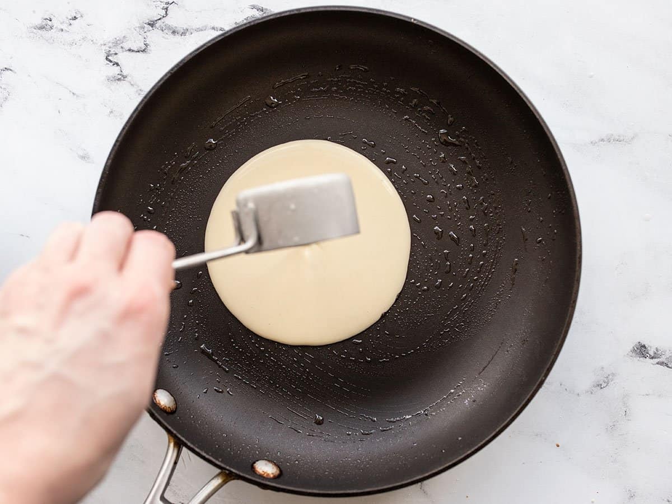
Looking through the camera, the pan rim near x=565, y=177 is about 17.9 inches away.
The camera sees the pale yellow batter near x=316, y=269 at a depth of 19.0 inches.
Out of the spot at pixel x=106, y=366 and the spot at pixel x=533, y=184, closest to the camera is the spot at pixel x=106, y=366.
